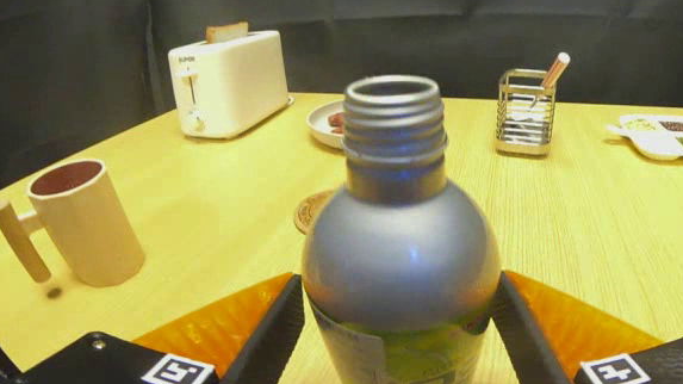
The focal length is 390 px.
> Camera-wise, the grey metallic bottle at <401, 254> or point <131, 251>, which is closer?
grey metallic bottle at <401, 254>
> How far is the white sectioned dish at <669, 137> from where the picture was taken (centimetres)? Digits only.
36
> in the picture how much farther away point <129, 28> is than point <573, 70>
Give it in centimetres. Digits only.
39
> Which is farther out, the white toaster at <228, 81> or the beige cup at <87, 224>?
white toaster
> How far from the camera would you say point <330, 128> is (centimetres)? Digits only.
58
